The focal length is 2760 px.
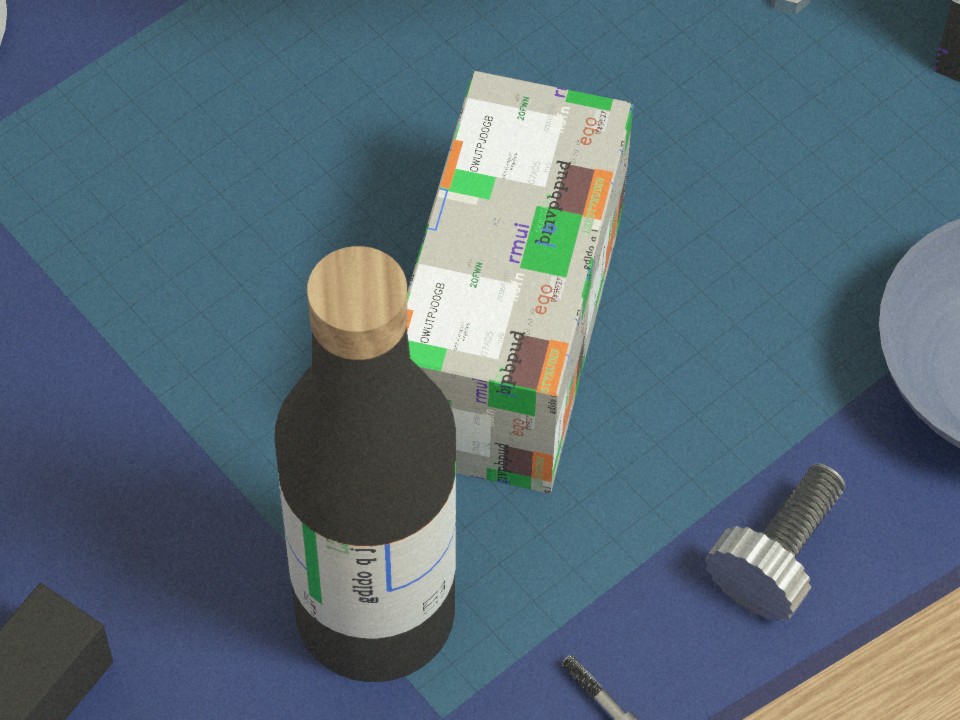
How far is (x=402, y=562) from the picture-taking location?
93.1 cm

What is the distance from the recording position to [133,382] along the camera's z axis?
1.08m

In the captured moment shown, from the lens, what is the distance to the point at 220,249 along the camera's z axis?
1.11 meters

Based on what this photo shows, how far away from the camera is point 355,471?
0.88 meters

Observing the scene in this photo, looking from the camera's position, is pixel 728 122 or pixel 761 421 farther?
pixel 728 122

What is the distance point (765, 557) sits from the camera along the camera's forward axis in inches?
39.36

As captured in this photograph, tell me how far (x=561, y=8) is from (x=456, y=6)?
4.4 cm

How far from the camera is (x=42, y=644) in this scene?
3.227ft

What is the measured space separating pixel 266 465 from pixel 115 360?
0.251 ft

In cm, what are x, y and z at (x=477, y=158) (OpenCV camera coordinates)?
(-0.1, -7.6, 103.5)

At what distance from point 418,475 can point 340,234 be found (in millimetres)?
238

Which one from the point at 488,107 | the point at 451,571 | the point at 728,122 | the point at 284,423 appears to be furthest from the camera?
the point at 728,122

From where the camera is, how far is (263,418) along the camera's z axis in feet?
3.51

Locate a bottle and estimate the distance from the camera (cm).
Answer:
(367, 479), 88.4 cm

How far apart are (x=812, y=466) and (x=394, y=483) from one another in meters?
0.21

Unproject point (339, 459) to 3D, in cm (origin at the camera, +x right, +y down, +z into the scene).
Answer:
(-4.5, 3.2, 88.0)

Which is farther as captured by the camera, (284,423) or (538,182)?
(538,182)

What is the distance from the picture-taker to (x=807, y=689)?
2014 millimetres
